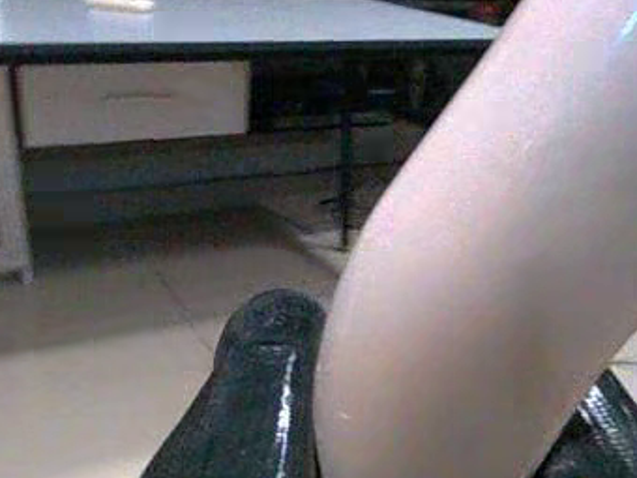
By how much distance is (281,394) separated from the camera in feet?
0.21

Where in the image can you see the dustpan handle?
(559, 242)

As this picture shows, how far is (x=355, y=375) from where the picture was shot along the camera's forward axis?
2.34 inches

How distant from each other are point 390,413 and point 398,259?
12mm

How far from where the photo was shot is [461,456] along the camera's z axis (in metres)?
0.06

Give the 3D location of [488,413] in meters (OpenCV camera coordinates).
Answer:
(0.013, 0.013, 0.056)

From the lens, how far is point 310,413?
65 millimetres

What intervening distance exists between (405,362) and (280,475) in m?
0.01

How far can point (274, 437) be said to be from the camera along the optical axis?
0.06 meters

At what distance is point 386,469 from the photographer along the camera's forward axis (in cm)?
5.9

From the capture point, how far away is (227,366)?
0.07m

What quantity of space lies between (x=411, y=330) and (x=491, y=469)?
0.01m

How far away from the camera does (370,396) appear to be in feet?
0.19

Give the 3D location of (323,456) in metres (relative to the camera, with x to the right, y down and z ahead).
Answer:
(0.000, 0.018, 0.063)
